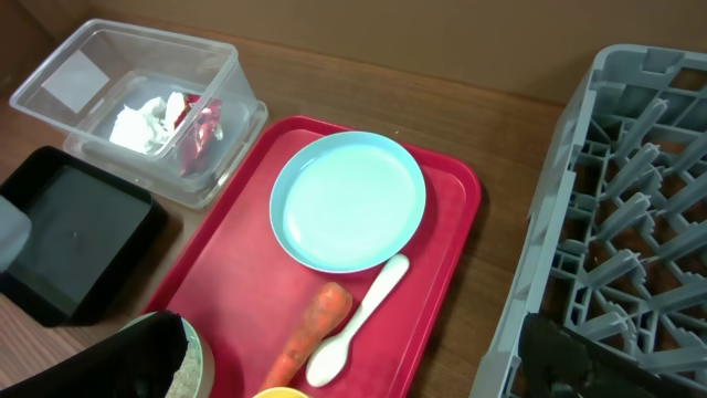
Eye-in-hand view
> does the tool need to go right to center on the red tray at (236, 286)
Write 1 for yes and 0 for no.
0
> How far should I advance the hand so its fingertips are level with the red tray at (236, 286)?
26.0 cm.
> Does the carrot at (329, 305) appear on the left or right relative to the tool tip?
Left.
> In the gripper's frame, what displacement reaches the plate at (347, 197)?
Left by 0.5 cm, down by 10.8 cm, forward by 32.4 cm.
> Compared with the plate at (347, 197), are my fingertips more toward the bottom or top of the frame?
Bottom.
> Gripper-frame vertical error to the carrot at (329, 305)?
Down by 16.5 cm.
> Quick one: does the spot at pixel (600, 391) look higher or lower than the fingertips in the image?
Lower.
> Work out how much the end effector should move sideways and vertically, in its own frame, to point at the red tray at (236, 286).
Left by 13.2 cm, down by 19.3 cm.
